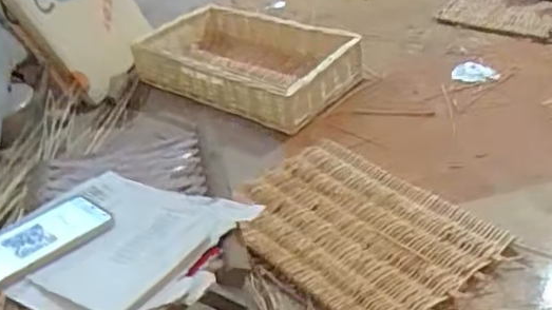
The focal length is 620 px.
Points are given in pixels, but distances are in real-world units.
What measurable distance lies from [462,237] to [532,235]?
0.452ft

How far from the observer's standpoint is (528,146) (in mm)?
1217

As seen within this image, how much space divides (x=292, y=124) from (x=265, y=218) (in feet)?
1.055

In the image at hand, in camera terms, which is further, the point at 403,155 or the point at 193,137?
the point at 403,155

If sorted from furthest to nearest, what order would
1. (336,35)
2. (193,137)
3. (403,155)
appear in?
(336,35) > (403,155) > (193,137)

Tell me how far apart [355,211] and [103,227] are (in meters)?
0.513

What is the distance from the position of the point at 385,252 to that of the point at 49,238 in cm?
53.8

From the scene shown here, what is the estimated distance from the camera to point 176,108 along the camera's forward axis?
1541 millimetres

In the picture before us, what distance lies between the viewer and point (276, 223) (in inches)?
44.18

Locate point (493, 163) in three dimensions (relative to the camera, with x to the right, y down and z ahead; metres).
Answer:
(0.446, 0.018, 1.237)

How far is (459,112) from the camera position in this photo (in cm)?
139.4

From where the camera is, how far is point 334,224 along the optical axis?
1.123m

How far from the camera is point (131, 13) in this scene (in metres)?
1.591

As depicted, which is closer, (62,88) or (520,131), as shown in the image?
(520,131)

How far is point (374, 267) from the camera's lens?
101.6 cm

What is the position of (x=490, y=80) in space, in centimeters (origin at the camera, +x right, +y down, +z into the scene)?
(51.4, -18.0, 145.6)

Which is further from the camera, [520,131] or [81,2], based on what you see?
[81,2]

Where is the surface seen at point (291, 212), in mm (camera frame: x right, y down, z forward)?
(30, 107, 1152)

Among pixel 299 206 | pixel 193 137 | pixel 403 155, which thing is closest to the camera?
pixel 193 137

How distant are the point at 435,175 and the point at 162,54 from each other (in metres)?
0.714

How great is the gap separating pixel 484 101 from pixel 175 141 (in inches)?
31.71

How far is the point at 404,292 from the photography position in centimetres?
97.1

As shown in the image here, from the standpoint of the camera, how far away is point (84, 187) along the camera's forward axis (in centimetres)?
82.7
